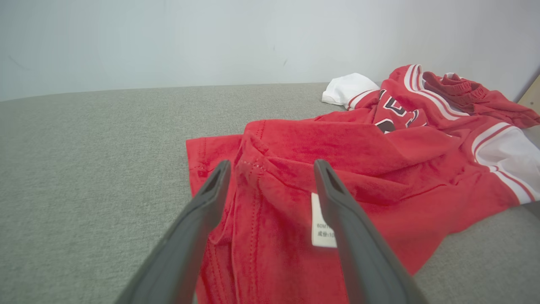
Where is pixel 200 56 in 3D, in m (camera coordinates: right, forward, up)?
(-0.166, 0.481, 0.250)

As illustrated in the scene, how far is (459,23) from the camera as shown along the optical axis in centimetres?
61.2

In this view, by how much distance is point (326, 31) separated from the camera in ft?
1.729

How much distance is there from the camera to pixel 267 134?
0.185 metres

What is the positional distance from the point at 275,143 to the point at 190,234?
124mm

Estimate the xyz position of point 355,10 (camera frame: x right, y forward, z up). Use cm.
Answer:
(22.0, 51.3, 39.1)

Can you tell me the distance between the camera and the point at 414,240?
14.7 cm

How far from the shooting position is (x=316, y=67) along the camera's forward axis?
22.76 inches

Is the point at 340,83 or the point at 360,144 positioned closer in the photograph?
the point at 360,144

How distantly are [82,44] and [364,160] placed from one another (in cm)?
57.5

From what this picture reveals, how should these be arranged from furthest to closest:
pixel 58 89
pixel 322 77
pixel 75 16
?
pixel 322 77 → pixel 58 89 → pixel 75 16

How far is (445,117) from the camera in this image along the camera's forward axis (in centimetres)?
25.9

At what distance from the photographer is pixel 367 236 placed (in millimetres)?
66

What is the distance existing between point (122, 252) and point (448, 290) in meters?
0.233

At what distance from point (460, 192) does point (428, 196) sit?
1.50 inches

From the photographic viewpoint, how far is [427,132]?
0.644 feet

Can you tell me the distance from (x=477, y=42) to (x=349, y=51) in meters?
0.532

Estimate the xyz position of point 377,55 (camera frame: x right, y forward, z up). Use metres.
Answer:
(0.326, 0.606, 0.321)

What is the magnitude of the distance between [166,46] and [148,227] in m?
0.453

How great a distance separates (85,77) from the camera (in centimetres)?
43.5

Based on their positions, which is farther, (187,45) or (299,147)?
(187,45)

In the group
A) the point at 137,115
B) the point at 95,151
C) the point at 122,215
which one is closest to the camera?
the point at 122,215

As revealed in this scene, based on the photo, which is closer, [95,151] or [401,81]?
[95,151]
